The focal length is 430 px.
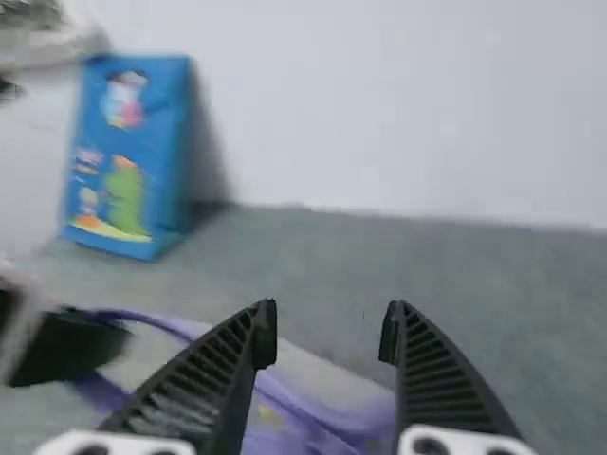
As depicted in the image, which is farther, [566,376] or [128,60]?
[128,60]

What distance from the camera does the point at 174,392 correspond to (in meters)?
0.085

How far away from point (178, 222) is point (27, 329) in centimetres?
40.2

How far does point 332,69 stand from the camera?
18.20 inches

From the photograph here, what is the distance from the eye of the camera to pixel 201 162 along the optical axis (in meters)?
0.617

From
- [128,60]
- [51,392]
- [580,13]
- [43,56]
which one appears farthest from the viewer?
[43,56]

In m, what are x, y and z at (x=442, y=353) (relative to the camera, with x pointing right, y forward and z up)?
(0.030, 0.098, -0.029)

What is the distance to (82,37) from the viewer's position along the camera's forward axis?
0.561 metres

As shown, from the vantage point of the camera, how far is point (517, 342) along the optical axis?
340 mm

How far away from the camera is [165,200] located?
1.757ft

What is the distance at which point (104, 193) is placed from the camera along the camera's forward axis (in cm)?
57.0

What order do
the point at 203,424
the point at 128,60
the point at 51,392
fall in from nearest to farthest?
the point at 203,424 → the point at 51,392 → the point at 128,60

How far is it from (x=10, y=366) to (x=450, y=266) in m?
0.366

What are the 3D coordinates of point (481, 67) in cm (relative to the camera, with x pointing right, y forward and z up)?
(15.6, 39.8, 14.9)

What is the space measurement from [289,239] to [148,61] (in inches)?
11.34

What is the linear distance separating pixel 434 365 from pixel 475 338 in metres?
0.285

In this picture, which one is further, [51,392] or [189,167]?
[189,167]

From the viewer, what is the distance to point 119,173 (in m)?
0.561

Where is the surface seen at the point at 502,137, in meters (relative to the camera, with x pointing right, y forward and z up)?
(0.187, 0.425, 0.089)

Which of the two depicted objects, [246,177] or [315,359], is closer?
[315,359]

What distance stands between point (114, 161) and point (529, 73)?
19.39 inches

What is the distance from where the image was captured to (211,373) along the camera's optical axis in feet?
0.309

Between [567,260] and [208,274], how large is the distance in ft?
1.227
